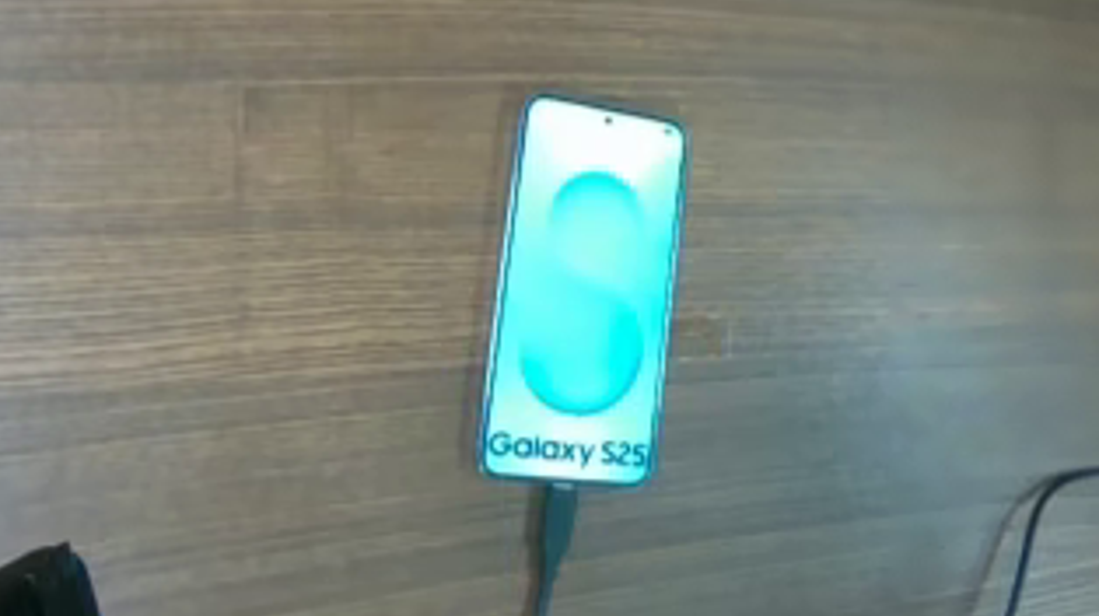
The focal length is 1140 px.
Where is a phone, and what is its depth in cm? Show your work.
Pixel: (600, 176)
Opposite edges: (564, 480), (602, 111)
Apparent size = sqrt((602 - 564)^2 + (480 - 111)^2) = 371 px
Physical size: about 14.3 cm
Depth = focal length * physical size / apparent size = 1140 * 14.3 / 371 = 43.9 cm
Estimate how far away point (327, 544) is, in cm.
39.6
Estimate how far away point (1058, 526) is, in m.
0.540
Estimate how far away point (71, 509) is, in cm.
36.3
